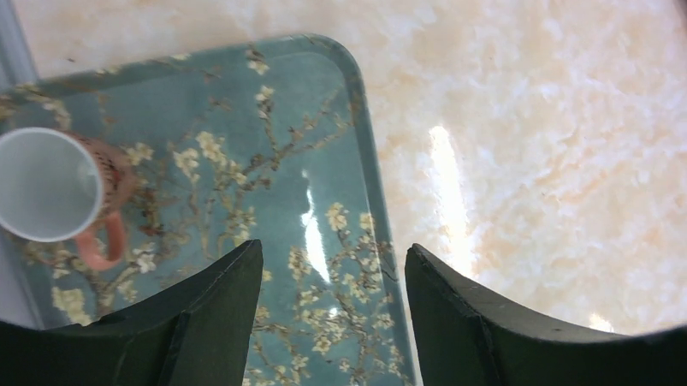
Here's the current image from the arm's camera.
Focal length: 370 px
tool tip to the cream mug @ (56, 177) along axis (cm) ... 10
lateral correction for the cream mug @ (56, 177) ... left
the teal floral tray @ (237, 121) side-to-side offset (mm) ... left 79
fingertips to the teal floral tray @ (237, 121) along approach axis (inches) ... 7
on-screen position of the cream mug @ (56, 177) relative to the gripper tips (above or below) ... above
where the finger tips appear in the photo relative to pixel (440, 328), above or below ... above
